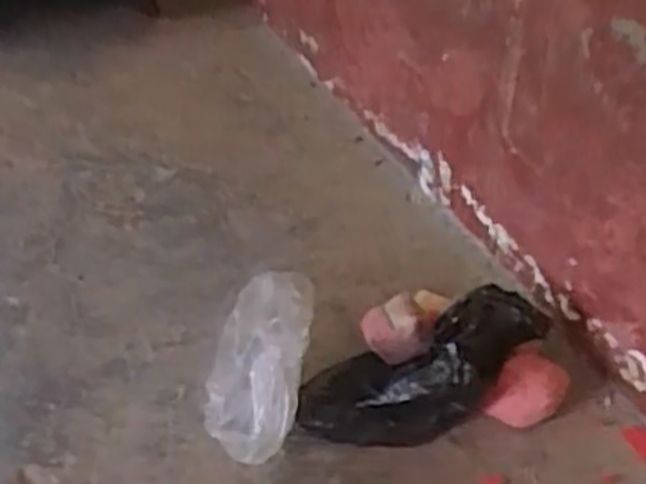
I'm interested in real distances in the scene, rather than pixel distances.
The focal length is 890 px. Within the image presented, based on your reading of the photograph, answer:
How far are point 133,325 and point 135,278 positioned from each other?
0.091 metres

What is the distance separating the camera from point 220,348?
1.088 metres

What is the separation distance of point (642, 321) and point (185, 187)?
727 millimetres

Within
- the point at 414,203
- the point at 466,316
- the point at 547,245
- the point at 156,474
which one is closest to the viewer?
the point at 156,474

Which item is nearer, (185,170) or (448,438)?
(448,438)

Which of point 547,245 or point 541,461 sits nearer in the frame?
point 541,461

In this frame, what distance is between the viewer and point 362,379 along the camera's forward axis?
1053 millimetres

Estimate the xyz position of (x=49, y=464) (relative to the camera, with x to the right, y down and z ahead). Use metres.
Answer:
(-0.306, 0.250, 0.984)

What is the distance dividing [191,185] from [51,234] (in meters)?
0.255

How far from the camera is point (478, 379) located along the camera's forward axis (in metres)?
1.021

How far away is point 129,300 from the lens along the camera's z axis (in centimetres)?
119.1

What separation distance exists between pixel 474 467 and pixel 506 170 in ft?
1.539

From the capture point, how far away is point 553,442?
41.24 inches

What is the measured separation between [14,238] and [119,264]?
17.7 centimetres

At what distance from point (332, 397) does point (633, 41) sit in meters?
0.527

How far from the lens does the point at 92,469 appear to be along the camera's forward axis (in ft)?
3.171

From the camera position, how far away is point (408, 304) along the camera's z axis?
1176mm

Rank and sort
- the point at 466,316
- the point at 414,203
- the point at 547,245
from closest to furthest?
1. the point at 466,316
2. the point at 547,245
3. the point at 414,203

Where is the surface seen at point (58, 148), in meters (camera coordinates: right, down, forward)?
(-0.451, -0.159, 1.496)

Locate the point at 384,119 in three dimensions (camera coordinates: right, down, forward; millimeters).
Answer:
(109, -220, 1605)

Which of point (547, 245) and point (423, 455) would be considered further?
point (547, 245)

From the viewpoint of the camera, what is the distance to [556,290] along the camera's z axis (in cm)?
118.4

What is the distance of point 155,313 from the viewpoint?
1171 millimetres
